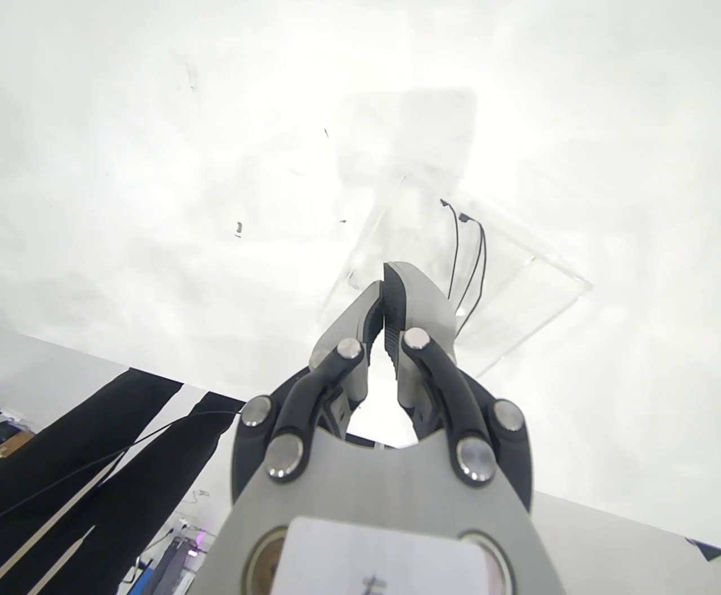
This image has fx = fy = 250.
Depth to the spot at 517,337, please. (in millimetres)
around 169 mm

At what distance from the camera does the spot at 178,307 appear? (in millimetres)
around 229 mm

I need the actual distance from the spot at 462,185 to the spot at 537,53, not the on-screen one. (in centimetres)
around 5.6 cm

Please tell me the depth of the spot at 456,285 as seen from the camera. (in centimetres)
around 16.0 cm

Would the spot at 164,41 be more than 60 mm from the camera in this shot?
yes

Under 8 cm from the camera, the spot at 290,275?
no

